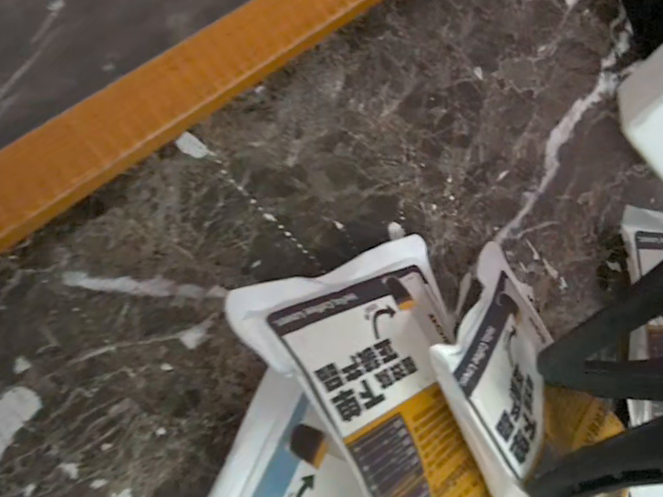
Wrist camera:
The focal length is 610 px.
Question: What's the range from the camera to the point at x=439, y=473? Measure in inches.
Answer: Roughly 6.6 in.

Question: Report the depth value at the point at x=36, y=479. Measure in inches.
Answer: It's 7.7 in away.

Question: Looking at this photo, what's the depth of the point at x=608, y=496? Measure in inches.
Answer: Somewhere near 7.1 in.

